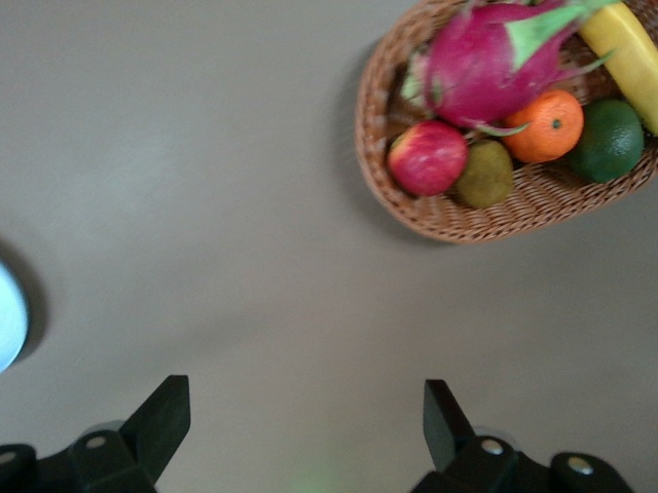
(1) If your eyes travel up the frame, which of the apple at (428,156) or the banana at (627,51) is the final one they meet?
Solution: The banana
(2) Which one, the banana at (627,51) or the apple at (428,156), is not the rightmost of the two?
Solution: The apple
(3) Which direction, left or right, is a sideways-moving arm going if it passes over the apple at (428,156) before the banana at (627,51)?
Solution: Right
